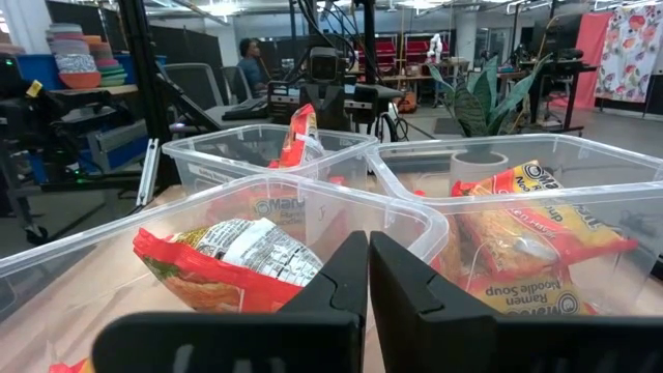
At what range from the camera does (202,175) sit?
16.44 inches

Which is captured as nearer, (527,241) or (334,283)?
(334,283)

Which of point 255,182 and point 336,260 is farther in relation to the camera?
point 255,182

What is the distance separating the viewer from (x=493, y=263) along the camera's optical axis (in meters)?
0.276

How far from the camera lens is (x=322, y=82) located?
54.4 cm

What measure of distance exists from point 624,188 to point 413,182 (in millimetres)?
218

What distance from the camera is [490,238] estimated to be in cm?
25.9

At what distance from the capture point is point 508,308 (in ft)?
0.963

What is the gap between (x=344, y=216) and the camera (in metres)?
0.267

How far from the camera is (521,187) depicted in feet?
1.139

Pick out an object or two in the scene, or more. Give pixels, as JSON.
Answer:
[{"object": "floral cloth", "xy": [627, 47]}, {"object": "person", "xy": [252, 57]}]

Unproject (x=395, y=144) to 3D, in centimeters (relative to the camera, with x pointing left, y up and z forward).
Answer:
(-7.3, 5.4, 40.5)

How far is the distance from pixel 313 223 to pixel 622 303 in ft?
0.979

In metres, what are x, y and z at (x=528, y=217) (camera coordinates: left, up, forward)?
(-0.149, -0.021, 0.255)

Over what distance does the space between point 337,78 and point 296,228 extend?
337 mm

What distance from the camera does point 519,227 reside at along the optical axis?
259mm

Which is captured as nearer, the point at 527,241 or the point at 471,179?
the point at 527,241

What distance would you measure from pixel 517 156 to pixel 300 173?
28.6 centimetres
